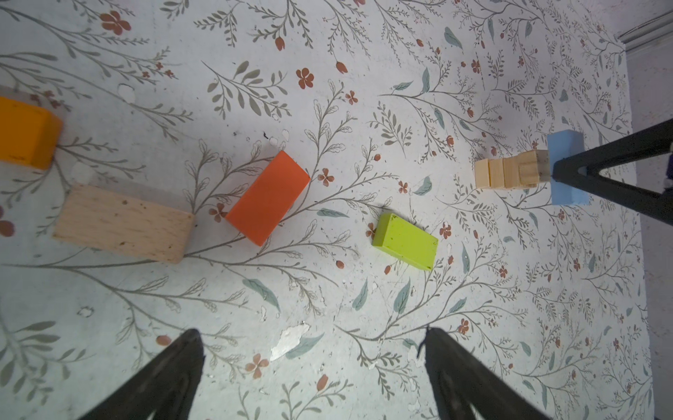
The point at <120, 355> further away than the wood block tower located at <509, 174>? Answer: Nope.
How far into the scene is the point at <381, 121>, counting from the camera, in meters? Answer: 0.228 meters.
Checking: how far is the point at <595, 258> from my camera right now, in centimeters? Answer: 37.6 centimeters.
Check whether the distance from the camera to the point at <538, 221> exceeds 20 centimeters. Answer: Yep.
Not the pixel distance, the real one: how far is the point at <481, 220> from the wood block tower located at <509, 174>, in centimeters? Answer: 5.6 centimeters.
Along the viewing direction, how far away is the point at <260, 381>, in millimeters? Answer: 166 millimeters.
